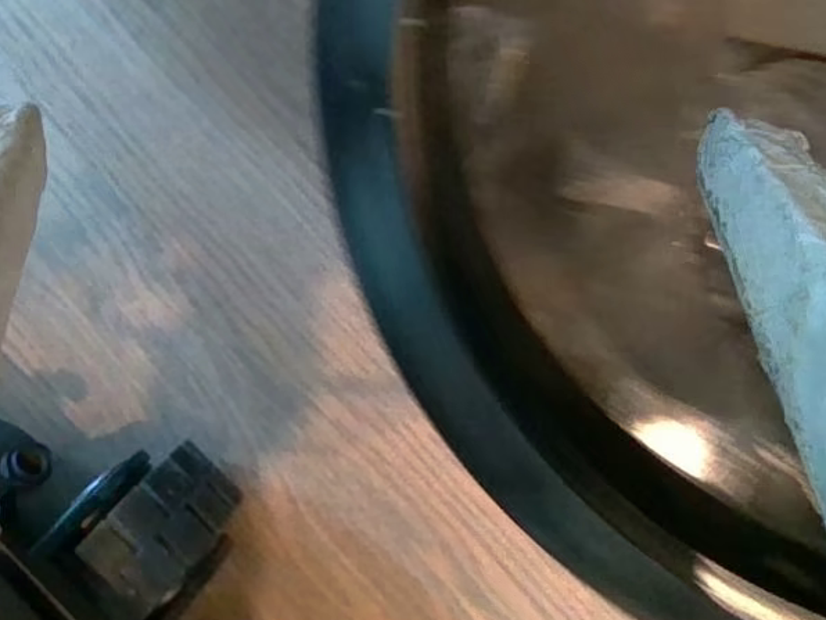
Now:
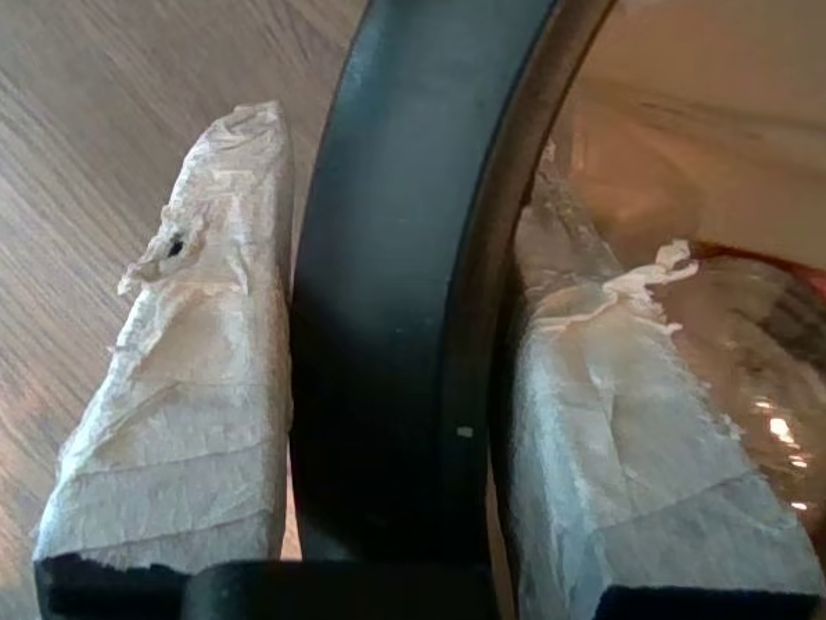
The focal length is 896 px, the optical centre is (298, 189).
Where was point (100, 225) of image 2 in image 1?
[230, 94]
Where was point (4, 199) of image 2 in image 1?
[145, 72]
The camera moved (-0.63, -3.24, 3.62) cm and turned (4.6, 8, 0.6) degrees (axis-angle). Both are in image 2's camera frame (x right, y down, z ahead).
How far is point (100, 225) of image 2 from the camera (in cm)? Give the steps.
Match in image 1: (230, 94)
Lens distortion: small
Without the rotation = (230, 94) rotated by (-4.6, -8, -0.6) degrees = (102, 167)
Shift in y = 167 - 225 = -58 px
Pixels from centre = 167 - 189 = -22 px
Depth = (focal length · move down - pixels from centre · move ahead) / shift = (896 · (-3.24) - (-22) · 3.62) / (-58) = (-2903.04 - (-79.64)) / (-58) = -2823.4 / (-58) = 48.7 cm
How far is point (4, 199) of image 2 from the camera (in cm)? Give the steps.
Match in image 1: (145, 72)
Lens distortion: small
Without the rotation = (145, 72) rotated by (-4.6, -8, -0.6) degrees = (13, 144)
Shift in y = 144 - 199 = -55 px
Pixels from centre = 144 - 189 = -45 px
Depth = (focal length · move down - pixels from centre · move ahead) / shift = (896 · (-3.24) - (-45) · 3.62) / (-55) = (-2903.04 - (-162.9)) / (-55) = -2740.14 / (-55) = 49.8 cm
